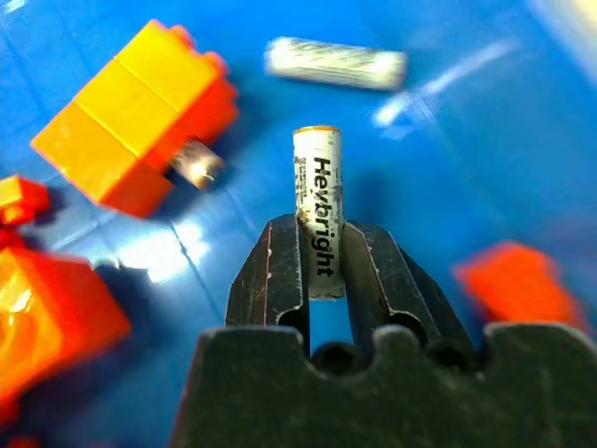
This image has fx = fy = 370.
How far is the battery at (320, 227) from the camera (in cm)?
11.2
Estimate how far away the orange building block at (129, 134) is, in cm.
12.4
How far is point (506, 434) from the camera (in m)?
0.04
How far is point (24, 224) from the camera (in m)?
0.15
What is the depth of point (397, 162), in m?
0.14
